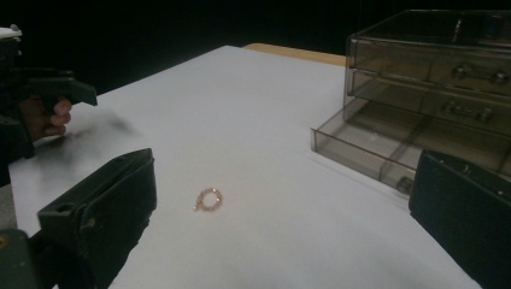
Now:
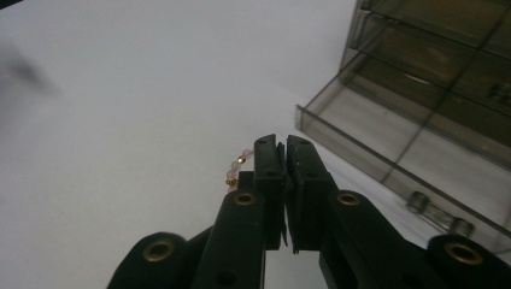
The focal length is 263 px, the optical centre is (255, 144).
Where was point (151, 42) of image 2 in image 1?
[206, 105]
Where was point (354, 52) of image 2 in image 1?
[351, 97]
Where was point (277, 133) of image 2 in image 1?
[298, 153]
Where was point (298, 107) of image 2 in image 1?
[311, 129]
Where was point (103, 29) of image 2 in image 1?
[172, 99]
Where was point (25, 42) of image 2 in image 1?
[120, 109]
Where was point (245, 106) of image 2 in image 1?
[274, 139]
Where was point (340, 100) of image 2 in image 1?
[345, 132]
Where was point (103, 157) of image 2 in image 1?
[170, 170]
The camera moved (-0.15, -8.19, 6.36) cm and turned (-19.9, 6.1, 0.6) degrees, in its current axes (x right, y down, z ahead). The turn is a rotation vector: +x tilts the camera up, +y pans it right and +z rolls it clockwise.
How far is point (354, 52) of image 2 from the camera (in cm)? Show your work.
Match in image 1: (351, 97)
Lens distortion: small
Corrected for the turn = (351, 97) rotated by (19.9, -6.1, -0.6) degrees = (330, -5)
Shift in y = -5 - 52 = -57 px
Pixels from centre = -5 - 144 = -149 px
Depth = (focal length * move down - pixels from centre * move ahead) / shift = (263 * (-8.19) - (-149) * 6.36) / (-57) = (-2153.97 - (-947.64)) / (-57) = -1206.33 / (-57) = 21.2 cm
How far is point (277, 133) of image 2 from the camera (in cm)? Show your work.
Match in image 1: (298, 153)
Lens distortion: small
Corrected for the turn = (298, 153) rotated by (19.9, -6.1, -0.6) degrees = (270, 59)
Shift in y = 59 - 133 = -74 px
Pixels from centre = 59 - 144 = -85 px
Depth = (focal length * move down - pixels from centre * move ahead) / shift = (263 * (-8.19) - (-85) * 6.36) / (-74) = (-2153.97 - (-540.6)) / (-74) = -1613.37 / (-74) = 21.8 cm
